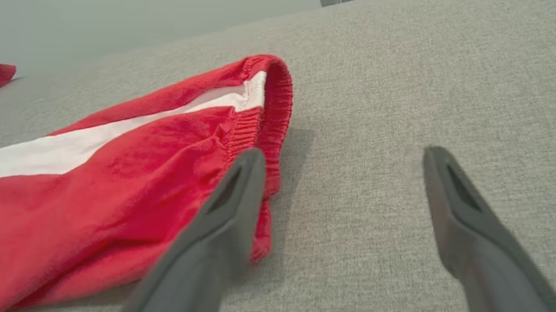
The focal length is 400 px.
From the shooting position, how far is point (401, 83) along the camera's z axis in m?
0.263

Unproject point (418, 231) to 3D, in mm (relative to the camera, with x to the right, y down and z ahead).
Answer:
(66, 36, 184)

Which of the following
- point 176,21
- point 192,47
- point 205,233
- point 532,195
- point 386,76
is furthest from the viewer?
point 176,21

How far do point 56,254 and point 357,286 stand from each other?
0.150m

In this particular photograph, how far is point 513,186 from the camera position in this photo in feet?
0.598

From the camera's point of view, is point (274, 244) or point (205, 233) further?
point (274, 244)

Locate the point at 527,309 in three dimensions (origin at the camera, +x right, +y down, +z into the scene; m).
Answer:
(0.041, 0.025, 0.062)

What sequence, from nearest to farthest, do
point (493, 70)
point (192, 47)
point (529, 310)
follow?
point (529, 310), point (493, 70), point (192, 47)

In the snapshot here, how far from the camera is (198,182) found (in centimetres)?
21.4

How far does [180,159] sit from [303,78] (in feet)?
0.429

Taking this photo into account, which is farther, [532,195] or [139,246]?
[139,246]

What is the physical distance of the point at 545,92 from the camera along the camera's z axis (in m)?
0.216

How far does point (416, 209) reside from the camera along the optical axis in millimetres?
192

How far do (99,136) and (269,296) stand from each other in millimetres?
167

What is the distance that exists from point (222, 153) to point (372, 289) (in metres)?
0.099

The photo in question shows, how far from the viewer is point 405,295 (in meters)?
0.168

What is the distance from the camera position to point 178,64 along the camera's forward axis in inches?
16.02

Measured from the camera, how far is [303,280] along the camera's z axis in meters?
0.189

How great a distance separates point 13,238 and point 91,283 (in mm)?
63

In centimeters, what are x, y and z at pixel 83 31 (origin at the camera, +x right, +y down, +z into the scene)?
(-40.3, -26.1, 86.8)

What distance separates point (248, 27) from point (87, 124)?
20.5 cm

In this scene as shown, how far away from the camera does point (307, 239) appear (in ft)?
0.663

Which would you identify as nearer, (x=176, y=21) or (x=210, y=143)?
(x=210, y=143)
